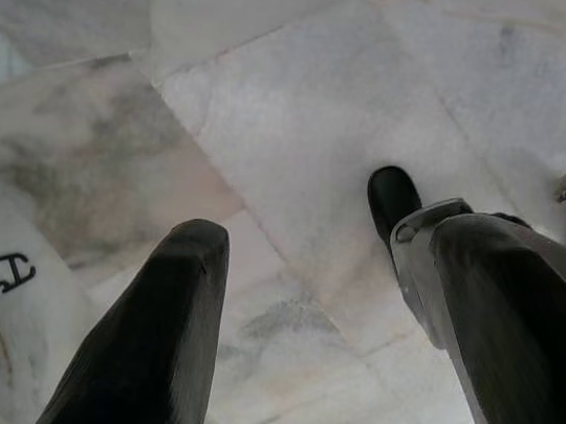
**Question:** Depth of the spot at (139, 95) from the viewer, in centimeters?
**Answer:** 64.0

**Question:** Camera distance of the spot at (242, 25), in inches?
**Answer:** 23.7

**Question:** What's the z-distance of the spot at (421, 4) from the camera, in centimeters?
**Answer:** 57.0

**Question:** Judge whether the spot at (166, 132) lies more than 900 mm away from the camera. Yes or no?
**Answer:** no

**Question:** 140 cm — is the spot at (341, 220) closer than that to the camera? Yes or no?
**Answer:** yes

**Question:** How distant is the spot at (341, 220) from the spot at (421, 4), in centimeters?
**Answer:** 32.2

